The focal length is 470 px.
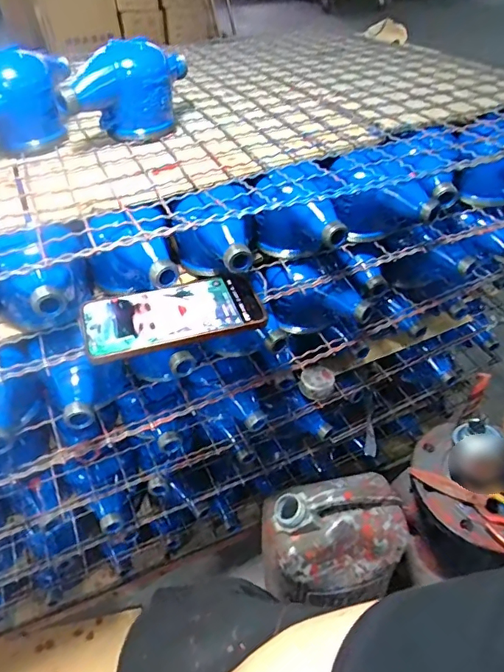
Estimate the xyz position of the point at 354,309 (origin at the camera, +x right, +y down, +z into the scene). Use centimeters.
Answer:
(11.1, -2.9, 50.2)

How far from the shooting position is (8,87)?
459mm

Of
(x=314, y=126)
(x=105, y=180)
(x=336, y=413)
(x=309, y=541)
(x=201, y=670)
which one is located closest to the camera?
(x=201, y=670)

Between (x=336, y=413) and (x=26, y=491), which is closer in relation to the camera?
(x=26, y=491)

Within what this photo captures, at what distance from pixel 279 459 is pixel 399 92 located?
51.8 cm

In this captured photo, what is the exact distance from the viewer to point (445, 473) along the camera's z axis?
28.10 inches

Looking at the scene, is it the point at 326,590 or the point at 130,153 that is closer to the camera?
the point at 130,153

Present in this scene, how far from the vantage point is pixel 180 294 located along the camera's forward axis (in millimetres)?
452

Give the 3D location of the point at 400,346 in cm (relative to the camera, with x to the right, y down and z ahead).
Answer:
(21.3, 1.5, 66.8)

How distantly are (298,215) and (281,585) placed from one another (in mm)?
526

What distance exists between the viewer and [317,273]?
0.513 meters

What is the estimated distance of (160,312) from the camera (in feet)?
1.419

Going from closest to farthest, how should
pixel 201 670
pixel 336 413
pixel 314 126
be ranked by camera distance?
pixel 201 670
pixel 314 126
pixel 336 413

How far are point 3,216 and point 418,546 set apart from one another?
0.815 metres

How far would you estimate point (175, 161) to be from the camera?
1.543ft

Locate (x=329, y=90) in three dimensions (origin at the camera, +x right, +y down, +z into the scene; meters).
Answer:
(0.101, -0.319, 0.606)

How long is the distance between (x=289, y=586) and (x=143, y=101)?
650 mm

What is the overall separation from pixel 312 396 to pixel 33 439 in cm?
33.8

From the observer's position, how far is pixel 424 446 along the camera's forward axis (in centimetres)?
74.4

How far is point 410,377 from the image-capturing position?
2.490 feet

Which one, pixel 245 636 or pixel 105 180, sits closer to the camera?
pixel 245 636

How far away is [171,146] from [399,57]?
44.1 centimetres

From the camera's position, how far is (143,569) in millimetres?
731
